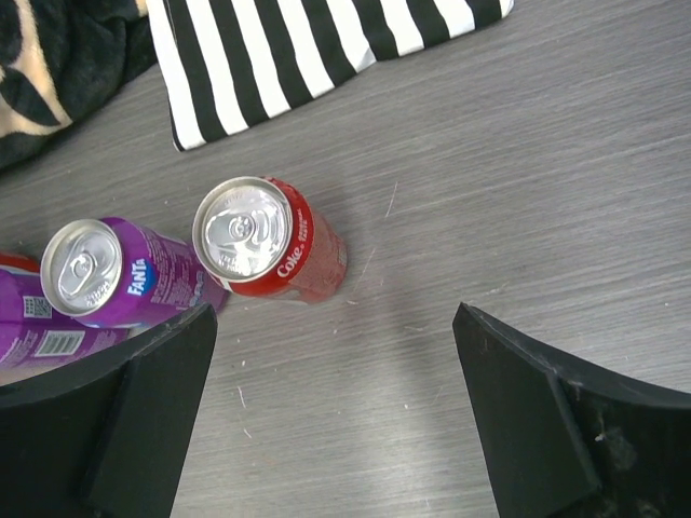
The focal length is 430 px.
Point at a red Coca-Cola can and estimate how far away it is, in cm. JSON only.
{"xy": [260, 237], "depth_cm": 21.0}
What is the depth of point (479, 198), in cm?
30.0
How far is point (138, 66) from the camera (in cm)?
37.8
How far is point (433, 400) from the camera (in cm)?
28.7
